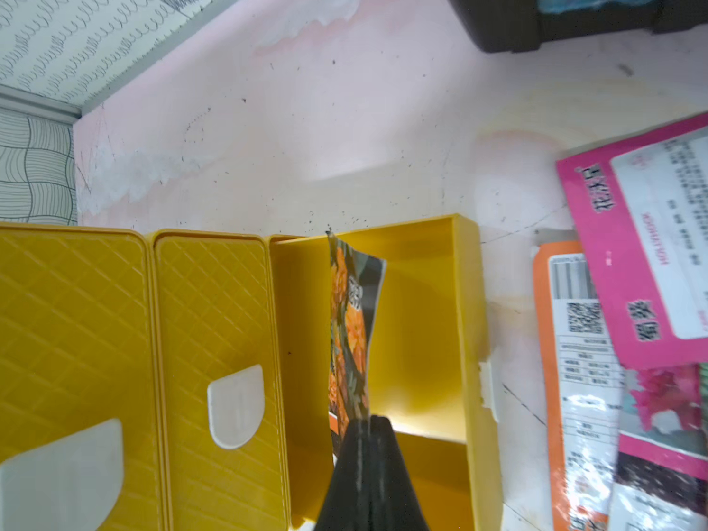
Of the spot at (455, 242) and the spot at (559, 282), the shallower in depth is the spot at (455, 242).
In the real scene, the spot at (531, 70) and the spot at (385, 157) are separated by 0.112 meters, point to point.
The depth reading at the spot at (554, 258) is 0.190 meters.
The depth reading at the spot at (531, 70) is 0.197 meters.
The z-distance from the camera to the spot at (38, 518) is 0.115 meters.
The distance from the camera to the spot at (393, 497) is 0.066 meters.
